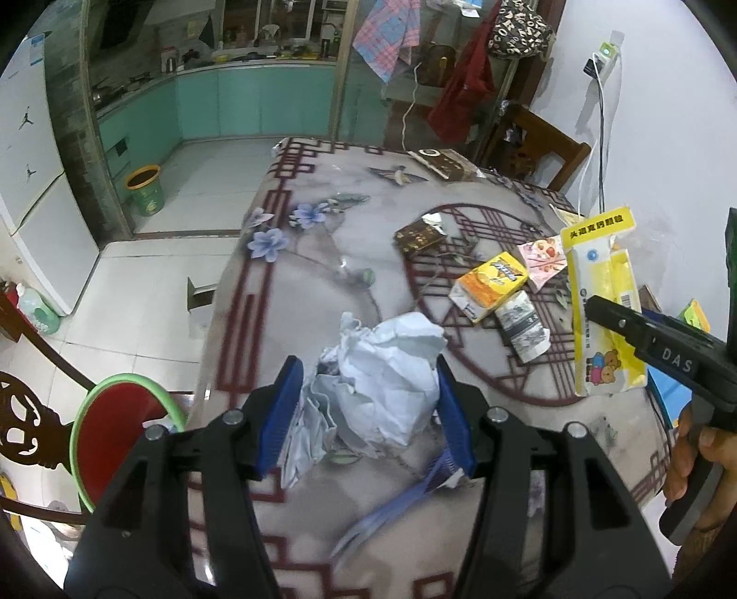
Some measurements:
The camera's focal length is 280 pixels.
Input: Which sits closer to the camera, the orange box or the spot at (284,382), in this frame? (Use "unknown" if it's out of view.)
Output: spot at (284,382)
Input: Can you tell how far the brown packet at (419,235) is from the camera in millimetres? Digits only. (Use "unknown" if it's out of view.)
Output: 407
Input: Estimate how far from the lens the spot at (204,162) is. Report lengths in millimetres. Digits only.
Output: 1855
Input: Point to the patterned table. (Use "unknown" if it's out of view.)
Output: (295,295)
